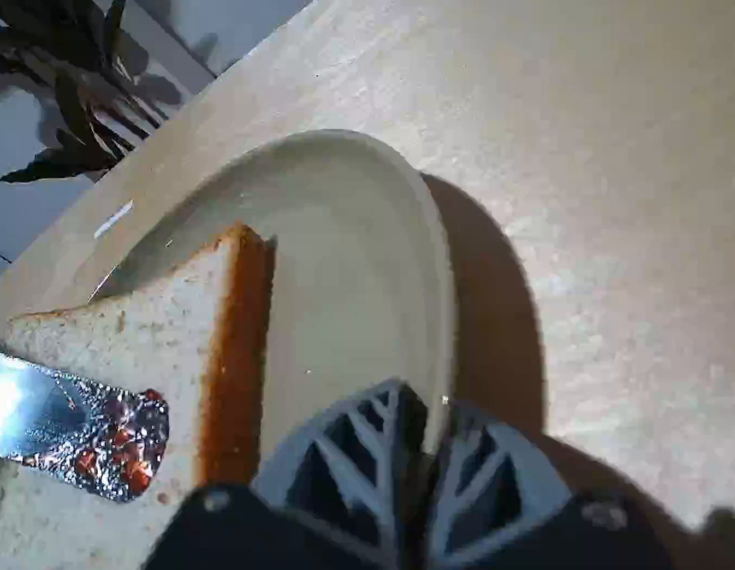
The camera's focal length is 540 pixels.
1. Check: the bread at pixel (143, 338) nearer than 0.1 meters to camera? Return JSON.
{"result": false}
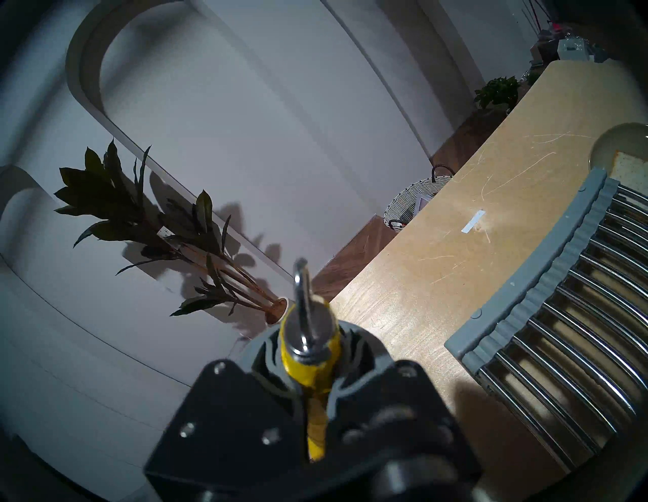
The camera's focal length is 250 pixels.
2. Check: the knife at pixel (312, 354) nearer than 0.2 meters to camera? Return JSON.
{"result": true}
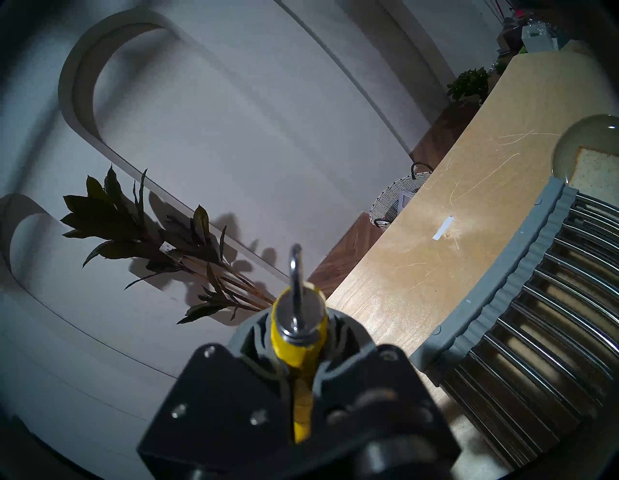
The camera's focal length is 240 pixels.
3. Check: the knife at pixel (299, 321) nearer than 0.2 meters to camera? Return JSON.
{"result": true}
